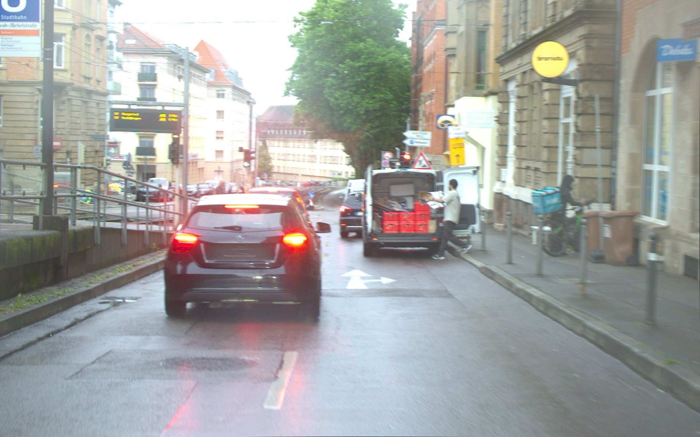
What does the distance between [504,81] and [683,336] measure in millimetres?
32919

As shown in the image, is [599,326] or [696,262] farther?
[696,262]

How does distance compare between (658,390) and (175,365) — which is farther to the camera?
(175,365)

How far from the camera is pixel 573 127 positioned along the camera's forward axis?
99.2ft

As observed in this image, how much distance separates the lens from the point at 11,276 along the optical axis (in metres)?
14.4

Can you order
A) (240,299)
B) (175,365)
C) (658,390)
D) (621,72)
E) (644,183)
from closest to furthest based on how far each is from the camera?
(658,390), (175,365), (240,299), (644,183), (621,72)

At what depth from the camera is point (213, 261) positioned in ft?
44.1

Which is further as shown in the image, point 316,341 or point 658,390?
point 316,341

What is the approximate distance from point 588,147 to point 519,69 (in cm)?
1222

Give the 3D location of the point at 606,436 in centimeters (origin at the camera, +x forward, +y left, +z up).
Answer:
(813, -168, -144)

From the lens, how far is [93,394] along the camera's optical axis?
9411 mm

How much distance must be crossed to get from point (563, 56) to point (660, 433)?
18854mm

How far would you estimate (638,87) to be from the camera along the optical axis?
22462mm

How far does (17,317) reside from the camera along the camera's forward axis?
13365mm

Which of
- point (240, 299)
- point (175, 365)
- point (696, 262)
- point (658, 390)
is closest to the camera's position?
point (658, 390)

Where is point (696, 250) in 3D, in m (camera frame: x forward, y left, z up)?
(18.00, -5.03, -0.52)

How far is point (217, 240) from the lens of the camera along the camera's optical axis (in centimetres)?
1346

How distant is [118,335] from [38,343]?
85 centimetres

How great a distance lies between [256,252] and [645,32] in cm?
1122

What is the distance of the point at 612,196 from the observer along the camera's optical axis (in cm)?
2221

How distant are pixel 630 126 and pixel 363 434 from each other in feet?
62.7

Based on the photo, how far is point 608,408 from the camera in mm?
9078

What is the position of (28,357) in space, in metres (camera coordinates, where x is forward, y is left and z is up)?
(11.50, 2.94, -1.31)
